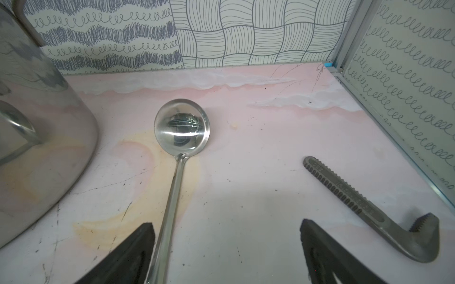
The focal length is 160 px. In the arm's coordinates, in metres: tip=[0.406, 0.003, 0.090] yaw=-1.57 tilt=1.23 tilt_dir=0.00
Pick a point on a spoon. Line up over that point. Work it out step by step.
Spoon: pixel (175, 179)
Spot straight below the gripper: (227, 255)
Offset right in the image ≈ -0.063 m
Offset up in the image ≈ 0.072 m
Image right, in the arm's axes = (cos(yaw), sin(yaw)) = (cos(-1.57), sin(-1.57)) = (0.001, -1.000)
Image up, in the arm's axes = (-sin(yaw), cos(yaw)) = (1.000, 0.001)
Move = offset right × image right + offset up × image up = -0.063 × (0.001, -1.000) + 0.072 × (1.000, 0.001) = (0.072, 0.063) m
Goal = tip + move = (0.406, 0.003) + (0.072, 0.063) = (0.478, 0.066) m
Distance to move = √(0.072² + 0.063²) = 0.096 m
Lined up already (within 0.02 m)? 0.096 ≥ 0.02, so no
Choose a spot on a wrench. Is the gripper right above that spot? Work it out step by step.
Wrench: pixel (357, 199)
Spot straight below the gripper: (227, 255)
Offset right in the image ≈ 0.137 m
Offset up in the image ≈ 0.044 m
Image right, in the arm's axes = (cos(yaw), sin(yaw)) = (cos(-1.57), sin(-1.57)) = (0.001, -1.000)
Image up, in the arm's axes = (-sin(yaw), cos(yaw)) = (1.000, 0.001)
Move = offset right × image right + offset up × image up = 0.137 × (0.001, -1.000) + 0.044 × (1.000, 0.001) = (0.044, -0.137) m
Goal = tip + move = (0.406, 0.003) + (0.044, -0.137) = (0.450, -0.134) m
Distance to move = √(0.044² + (-0.137)²) = 0.144 m
Lined up (within 0.02 m)? 0.144 ≥ 0.02, so no
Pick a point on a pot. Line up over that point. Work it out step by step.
Pot: pixel (49, 147)
Spot straight below the gripper: (227, 255)
Offset right in the image ≈ -0.185 m
Offset up in the image ≈ 0.078 m
Image right, in the arm's axes = (cos(yaw), sin(yaw)) = (cos(-1.57), sin(-1.57)) = (0.001, -1.000)
Image up, in the arm's axes = (-sin(yaw), cos(yaw)) = (1.000, 0.001)
Move = offset right × image right + offset up × image up = -0.185 × (0.001, -1.000) + 0.078 × (1.000, 0.001) = (0.078, 0.185) m
Goal = tip + move = (0.406, 0.003) + (0.078, 0.185) = (0.484, 0.188) m
Distance to move = √(0.078² + 0.185²) = 0.201 m
Lined up already (within 0.02 m)? 0.201 ≥ 0.02, so no
